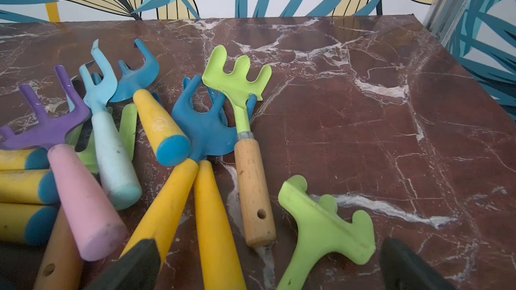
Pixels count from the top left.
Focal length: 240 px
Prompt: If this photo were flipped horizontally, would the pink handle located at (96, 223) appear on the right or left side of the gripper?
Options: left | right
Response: right

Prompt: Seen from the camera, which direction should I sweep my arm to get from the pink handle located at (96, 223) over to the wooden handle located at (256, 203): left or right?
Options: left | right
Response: right

